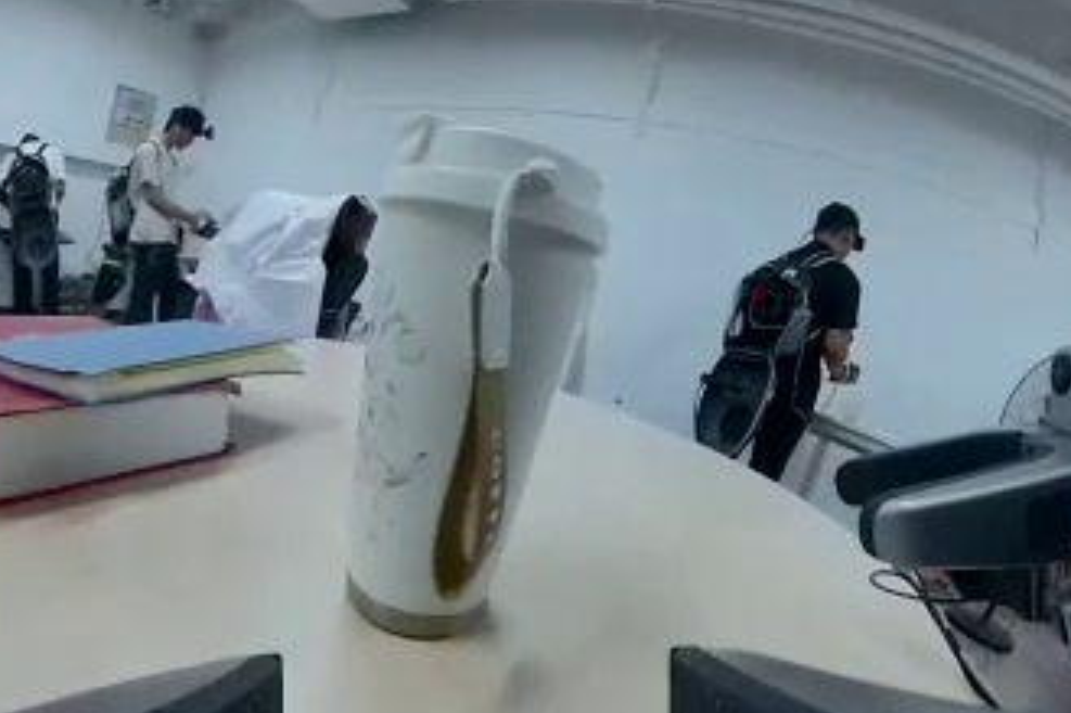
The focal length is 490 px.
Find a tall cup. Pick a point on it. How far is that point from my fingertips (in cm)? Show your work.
Where the fingertips would meet: at (515, 647), depth ≈ 11.0 cm
Tall cup: at (457, 392), depth ≈ 17.0 cm
Forward = object depth − fingertip depth = 17.0 − 11.0 = 6.0 cm
Right of the fingertips ≈ -1.6 cm
Down from the fingertips ≈ -6.4 cm
Straight-line distance = √(forward² + right² + down²) = √(6.0² + (-1.6)² + (-6.4)²) = 8.9 cm
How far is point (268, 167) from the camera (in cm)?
387.9
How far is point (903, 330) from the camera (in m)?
2.308
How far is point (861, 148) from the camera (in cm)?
225.1
